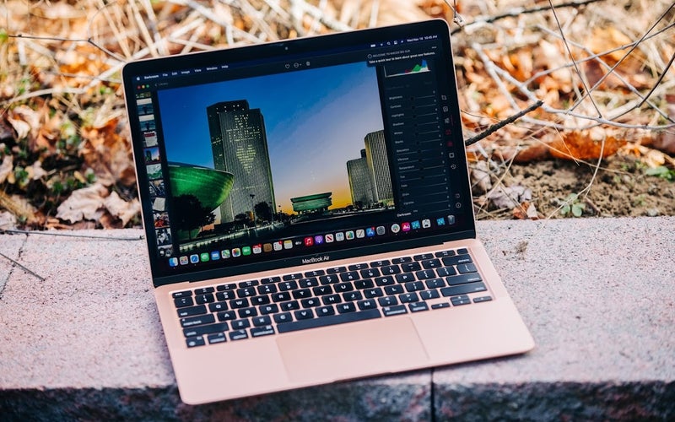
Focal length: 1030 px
[request] Give me the direct distance from the laptop seen at (311,213) to the trackpad seen at (353,351). In cm, please.
[reply] 14.8 centimetres
[request] How long is the trackpad seen at (353,351), measured along its longest visible side in cm?
[reply] 11.9 centimetres
[request] What is the true length of the laptop keyboard seen at (329,296), not its size in pixels in cm?
[reply] 26.8 centimetres
[request] Estimate the physical length of the spacebar key seen at (328,321) from the picture. In cm, please.
[reply] 9.0 centimetres
[request] Not the length, the width: how wide is the laptop seen at (311,213) in cm?
[reply] 34.5 centimetres
